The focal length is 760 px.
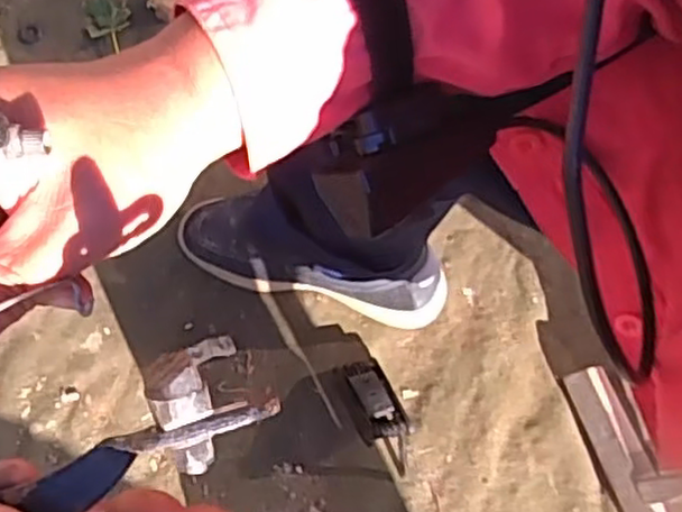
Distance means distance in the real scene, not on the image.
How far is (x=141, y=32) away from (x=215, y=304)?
14.78 inches

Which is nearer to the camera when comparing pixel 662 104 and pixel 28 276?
pixel 28 276

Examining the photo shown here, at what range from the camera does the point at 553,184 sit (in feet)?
1.291

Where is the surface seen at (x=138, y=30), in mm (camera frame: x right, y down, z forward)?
(-255, -286, 918)

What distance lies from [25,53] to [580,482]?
2.460 ft

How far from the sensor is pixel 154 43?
251 mm

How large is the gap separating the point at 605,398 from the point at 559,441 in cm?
5.7

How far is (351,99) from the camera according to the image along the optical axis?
28.5 cm

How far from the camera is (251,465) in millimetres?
753

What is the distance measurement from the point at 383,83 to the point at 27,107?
134mm

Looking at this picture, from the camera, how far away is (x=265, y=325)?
0.801 metres

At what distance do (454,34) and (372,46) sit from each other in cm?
2.8

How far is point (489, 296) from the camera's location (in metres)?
0.833

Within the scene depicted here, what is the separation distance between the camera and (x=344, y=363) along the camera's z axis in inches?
31.11

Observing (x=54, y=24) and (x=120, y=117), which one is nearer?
(x=120, y=117)

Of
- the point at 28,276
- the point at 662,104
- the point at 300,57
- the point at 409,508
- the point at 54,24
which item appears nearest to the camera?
the point at 28,276

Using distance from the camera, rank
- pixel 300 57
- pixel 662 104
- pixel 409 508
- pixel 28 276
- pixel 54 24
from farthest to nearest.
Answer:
pixel 54 24, pixel 409 508, pixel 662 104, pixel 300 57, pixel 28 276

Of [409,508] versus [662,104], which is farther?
[409,508]

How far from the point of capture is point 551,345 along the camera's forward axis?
817 millimetres

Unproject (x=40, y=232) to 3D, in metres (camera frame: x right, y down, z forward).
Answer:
(-0.090, -0.006, 0.217)

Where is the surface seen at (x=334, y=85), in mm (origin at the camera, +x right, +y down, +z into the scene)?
(-3, -61, 276)

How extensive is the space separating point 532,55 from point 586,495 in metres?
0.567

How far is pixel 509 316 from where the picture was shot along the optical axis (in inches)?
32.53
